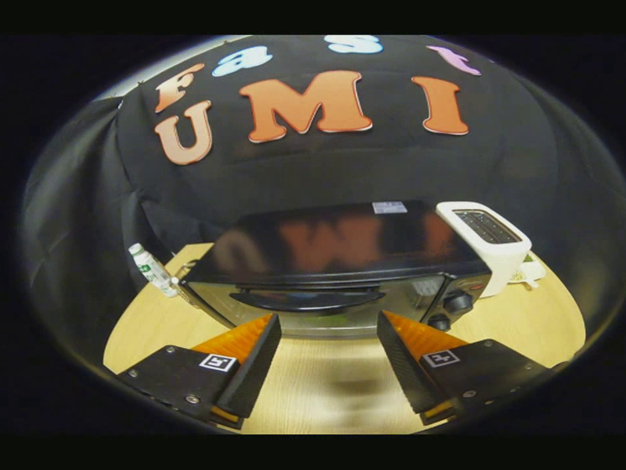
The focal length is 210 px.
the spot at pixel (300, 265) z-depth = 0.201 metres
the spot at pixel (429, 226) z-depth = 0.232 metres
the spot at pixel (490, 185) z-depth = 0.578 metres
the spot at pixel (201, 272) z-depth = 0.217 metres
